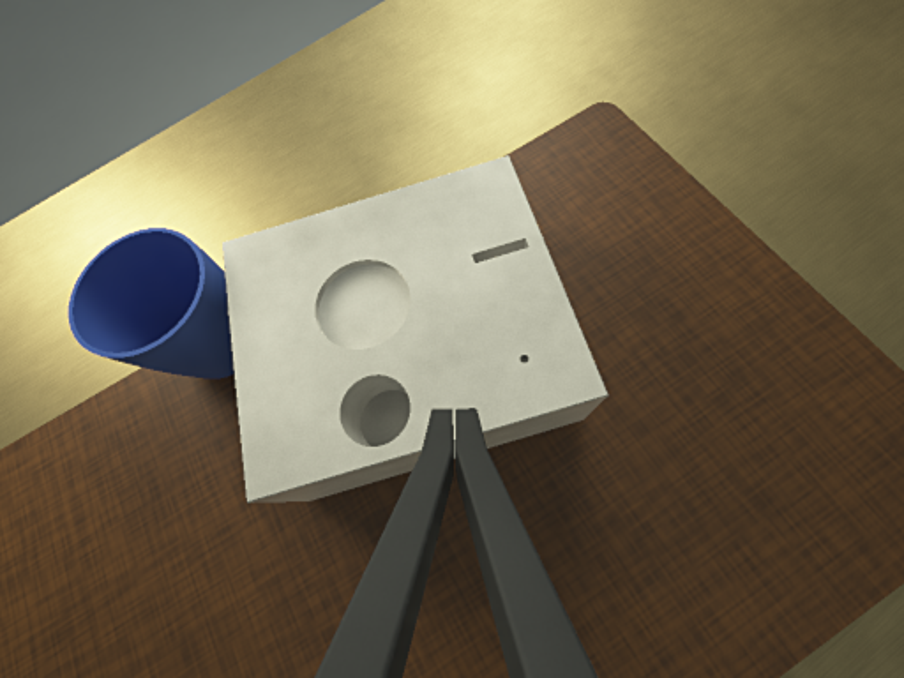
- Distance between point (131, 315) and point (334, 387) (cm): 16.2
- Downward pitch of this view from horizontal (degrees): 69
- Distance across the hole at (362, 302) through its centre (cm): 5.2
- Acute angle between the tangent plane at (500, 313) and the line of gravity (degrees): 90
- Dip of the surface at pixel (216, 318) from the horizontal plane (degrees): 86
